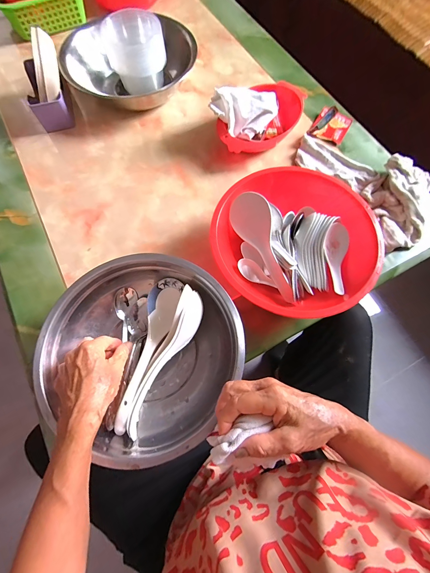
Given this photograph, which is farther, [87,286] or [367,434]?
[87,286]

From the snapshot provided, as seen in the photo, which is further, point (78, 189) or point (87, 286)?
point (78, 189)

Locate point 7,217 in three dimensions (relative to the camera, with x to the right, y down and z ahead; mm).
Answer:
(-383, -128, 482)

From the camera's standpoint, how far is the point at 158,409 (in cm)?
37.1

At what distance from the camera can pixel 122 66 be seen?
551 millimetres

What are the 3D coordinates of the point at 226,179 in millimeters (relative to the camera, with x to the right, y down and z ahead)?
(23, -214, 520)

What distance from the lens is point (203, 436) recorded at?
0.302 m

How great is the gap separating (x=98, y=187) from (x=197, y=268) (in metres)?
0.291

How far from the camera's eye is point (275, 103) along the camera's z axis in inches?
20.48

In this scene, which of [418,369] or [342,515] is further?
[418,369]

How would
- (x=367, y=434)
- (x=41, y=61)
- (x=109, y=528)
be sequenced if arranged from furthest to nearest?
(x=41, y=61) > (x=109, y=528) > (x=367, y=434)

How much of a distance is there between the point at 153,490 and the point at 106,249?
42.1cm

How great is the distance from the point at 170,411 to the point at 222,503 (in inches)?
4.81

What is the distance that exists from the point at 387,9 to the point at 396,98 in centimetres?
24.1

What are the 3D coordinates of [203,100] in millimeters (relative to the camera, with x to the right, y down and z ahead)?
(-26, -419, 587)

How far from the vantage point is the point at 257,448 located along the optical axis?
0.804ft

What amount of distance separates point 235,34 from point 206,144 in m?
0.409

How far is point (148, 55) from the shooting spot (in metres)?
0.540

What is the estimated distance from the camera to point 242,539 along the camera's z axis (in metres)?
0.240

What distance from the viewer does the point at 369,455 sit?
282 millimetres

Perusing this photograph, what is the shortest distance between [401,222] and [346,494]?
43.9cm

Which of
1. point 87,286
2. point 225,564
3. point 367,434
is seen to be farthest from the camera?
point 87,286

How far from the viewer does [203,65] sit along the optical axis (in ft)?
2.084
